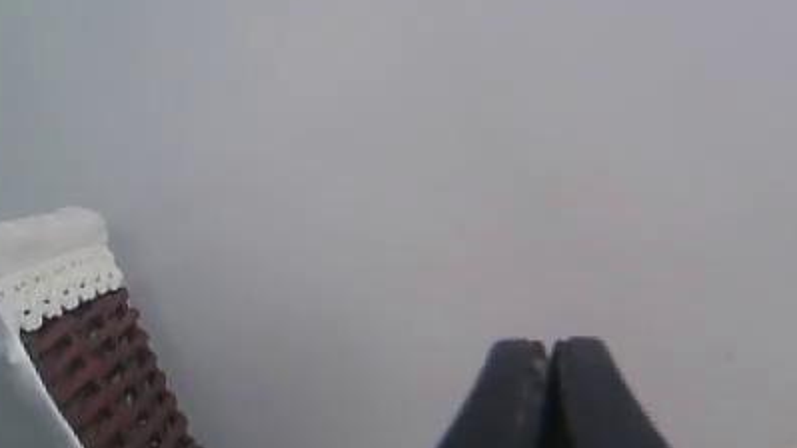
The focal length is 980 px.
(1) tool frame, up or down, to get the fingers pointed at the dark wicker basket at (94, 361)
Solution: down
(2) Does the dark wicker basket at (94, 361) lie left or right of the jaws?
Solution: left
